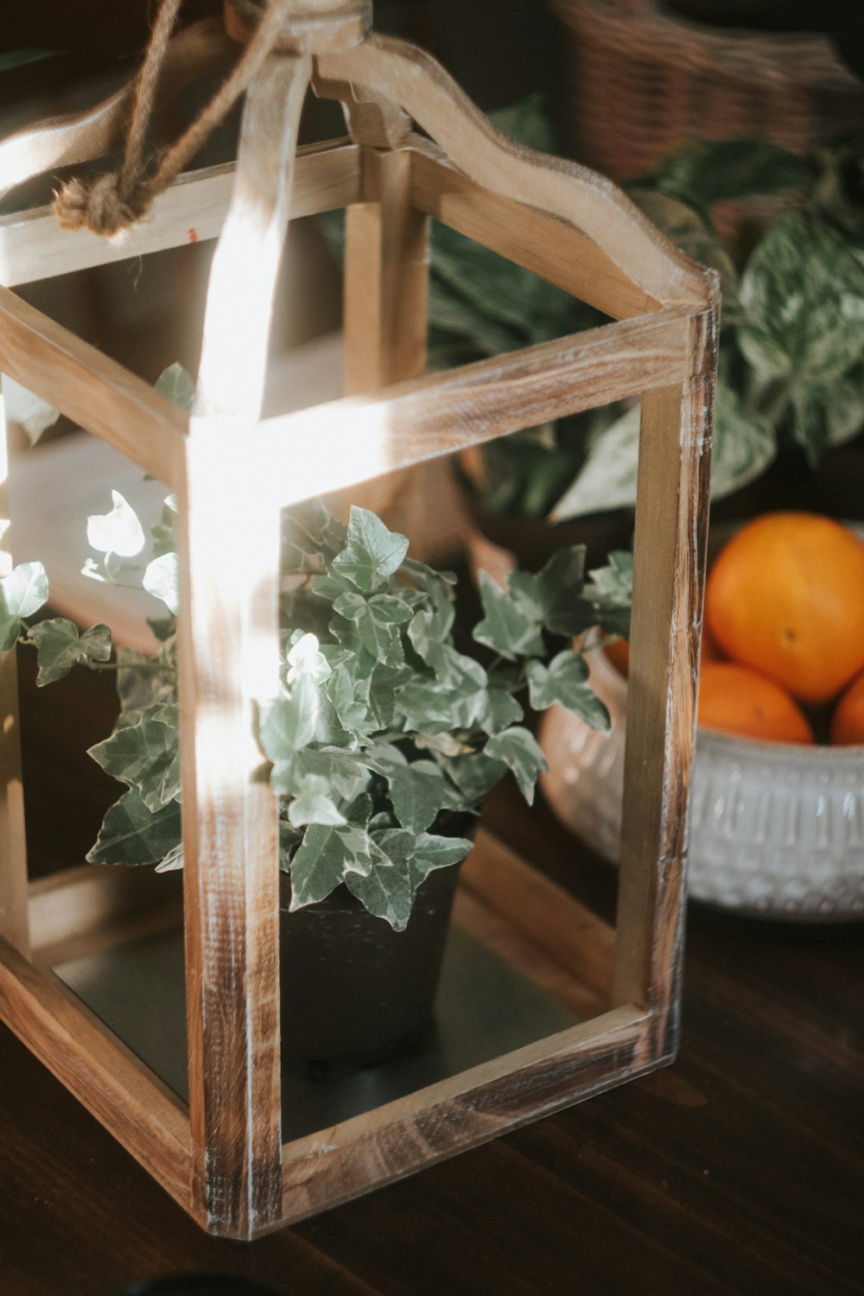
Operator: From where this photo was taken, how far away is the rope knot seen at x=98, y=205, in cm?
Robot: It's 93.0 centimetres away.
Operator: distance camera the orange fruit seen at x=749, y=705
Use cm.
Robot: Depth: 115.8 centimetres.
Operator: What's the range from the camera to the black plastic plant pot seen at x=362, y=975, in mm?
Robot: Its depth is about 1040 millimetres.
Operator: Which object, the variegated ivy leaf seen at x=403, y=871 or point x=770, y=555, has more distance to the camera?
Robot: Farther: point x=770, y=555
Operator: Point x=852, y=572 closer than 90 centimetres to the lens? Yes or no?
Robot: No
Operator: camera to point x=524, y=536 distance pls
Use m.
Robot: The depth is 1.389 metres.
